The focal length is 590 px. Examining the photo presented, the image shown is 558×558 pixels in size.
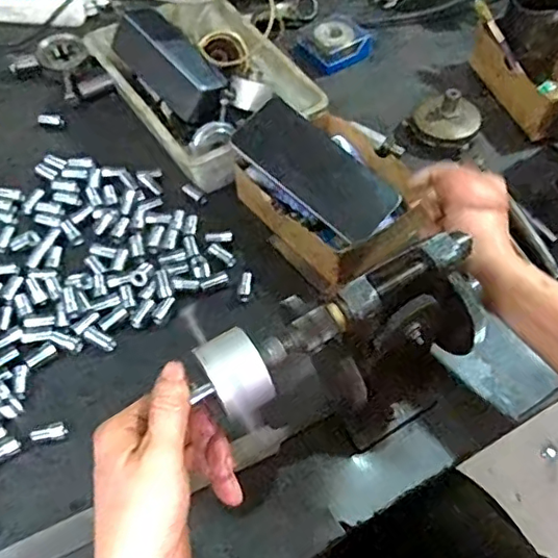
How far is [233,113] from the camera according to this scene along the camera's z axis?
66.5 cm

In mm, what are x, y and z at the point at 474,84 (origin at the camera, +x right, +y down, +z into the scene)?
(247, -245, 755)

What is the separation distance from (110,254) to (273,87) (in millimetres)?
266

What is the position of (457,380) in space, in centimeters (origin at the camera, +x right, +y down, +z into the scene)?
(15.8, 9.0, 51.4)

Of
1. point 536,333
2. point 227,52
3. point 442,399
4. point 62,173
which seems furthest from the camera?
point 227,52

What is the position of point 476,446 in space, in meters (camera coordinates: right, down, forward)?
(0.166, 0.141, 0.487)

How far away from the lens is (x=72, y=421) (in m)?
0.492

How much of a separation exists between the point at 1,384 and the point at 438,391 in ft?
1.222

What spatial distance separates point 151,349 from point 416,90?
47.2cm

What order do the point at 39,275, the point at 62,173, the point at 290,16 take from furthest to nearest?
the point at 290,16 > the point at 62,173 > the point at 39,275

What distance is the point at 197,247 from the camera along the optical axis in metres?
0.585

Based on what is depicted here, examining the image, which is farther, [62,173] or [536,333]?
[62,173]

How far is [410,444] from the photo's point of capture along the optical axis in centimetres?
48.4

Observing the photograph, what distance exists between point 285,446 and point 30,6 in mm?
695

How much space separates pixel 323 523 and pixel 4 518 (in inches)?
9.54

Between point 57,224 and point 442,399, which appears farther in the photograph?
point 57,224

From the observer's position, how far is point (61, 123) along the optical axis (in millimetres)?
713

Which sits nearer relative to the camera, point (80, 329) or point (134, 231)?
point (80, 329)

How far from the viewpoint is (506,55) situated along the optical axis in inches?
27.77

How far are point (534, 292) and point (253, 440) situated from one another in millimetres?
246

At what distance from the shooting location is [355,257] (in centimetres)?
57.1

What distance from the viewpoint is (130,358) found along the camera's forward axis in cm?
52.5

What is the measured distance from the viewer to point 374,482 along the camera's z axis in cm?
46.5
